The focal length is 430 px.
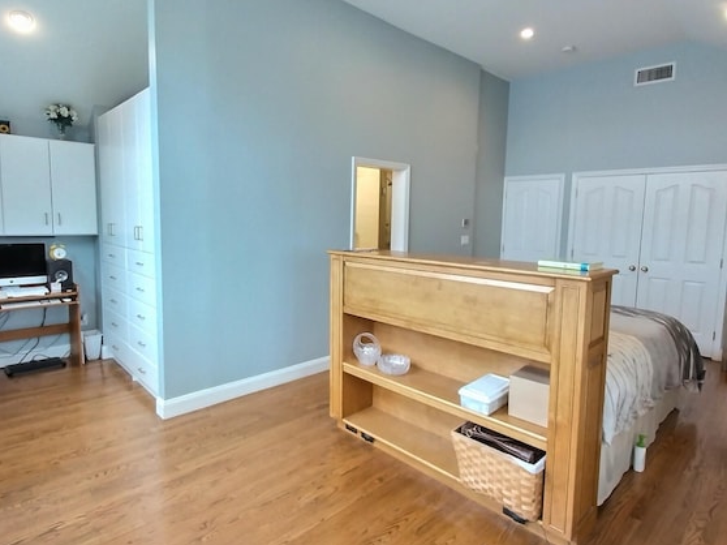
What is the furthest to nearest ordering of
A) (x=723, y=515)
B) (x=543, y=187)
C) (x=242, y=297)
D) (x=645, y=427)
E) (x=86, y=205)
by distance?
1. (x=543, y=187)
2. (x=86, y=205)
3. (x=242, y=297)
4. (x=645, y=427)
5. (x=723, y=515)

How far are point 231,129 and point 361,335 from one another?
1.88 metres

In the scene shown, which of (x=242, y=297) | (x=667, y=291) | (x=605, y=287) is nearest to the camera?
(x=605, y=287)

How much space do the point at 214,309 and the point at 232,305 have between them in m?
0.16

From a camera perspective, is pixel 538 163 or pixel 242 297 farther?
pixel 538 163

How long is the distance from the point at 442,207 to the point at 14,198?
4421 mm

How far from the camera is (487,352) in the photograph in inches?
98.0

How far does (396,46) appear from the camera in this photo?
14.4ft

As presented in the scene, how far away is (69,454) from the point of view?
262 cm

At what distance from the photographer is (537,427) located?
2.06 m

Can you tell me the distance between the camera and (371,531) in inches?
81.8

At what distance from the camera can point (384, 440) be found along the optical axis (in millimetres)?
2698

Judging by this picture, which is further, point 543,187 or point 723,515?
point 543,187

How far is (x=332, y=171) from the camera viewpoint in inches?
157

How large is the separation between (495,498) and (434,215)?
140 inches

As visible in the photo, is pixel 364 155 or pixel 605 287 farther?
pixel 364 155

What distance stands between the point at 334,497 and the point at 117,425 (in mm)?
1715

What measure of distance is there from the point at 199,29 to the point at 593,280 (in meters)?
3.04

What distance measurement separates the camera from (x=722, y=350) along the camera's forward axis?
4.63m

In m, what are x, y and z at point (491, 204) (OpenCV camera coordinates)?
(1.85, -1.00, 6.18)

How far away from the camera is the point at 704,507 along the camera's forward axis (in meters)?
2.33

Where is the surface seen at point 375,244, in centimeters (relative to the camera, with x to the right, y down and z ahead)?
(18, -42, 627)

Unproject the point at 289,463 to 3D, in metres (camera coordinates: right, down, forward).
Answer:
(-0.45, 1.16, 2.61)
